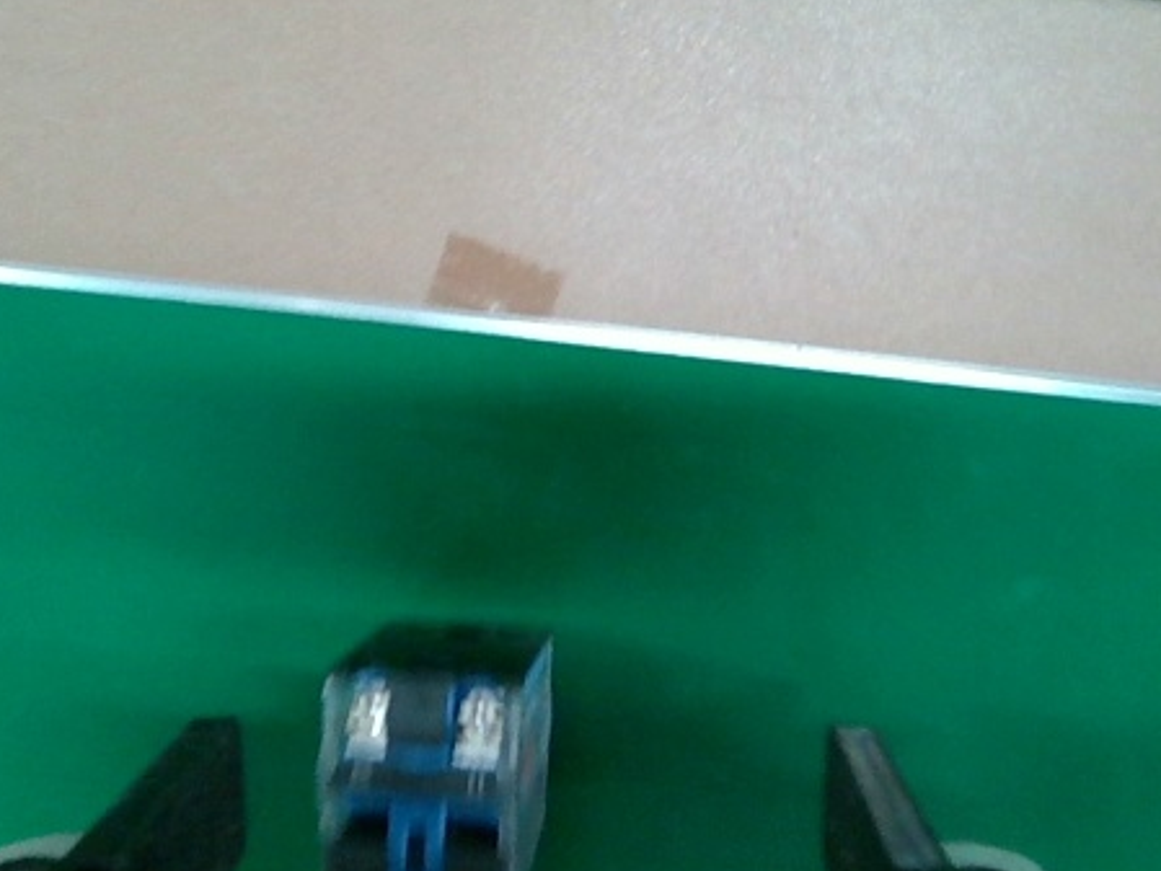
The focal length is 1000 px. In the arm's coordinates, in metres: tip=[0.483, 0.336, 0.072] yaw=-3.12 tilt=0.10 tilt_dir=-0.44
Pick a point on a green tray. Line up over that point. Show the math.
Green tray: at (81, 513)
Spot straight below the gripper: (543, 750)
Offset right in the picture ≈ -0.082 m
Offset up in the picture ≈ 0.038 m
Picture right, in the arm's axes = (cos(yaw), sin(yaw)) = (cos(-3.12), sin(-3.12)) = (-1.000, -0.022)
Picture up, in the arm's axes = (-sin(yaw), cos(yaw)) = (0.022, -1.000)
Move = offset right × picture right + offset up × picture up = -0.082 × (-1.000, -0.022) + 0.038 × (0.022, -1.000) = (0.083, -0.036) m
New position = tip + move = (0.483, 0.336) + (0.083, -0.036) = (0.566, 0.300) m
Distance to move = √(0.083² + (-0.036)²) = 0.090 m
Lined up before the move (within 0.02 m)? 0.090 ≥ 0.02, so no
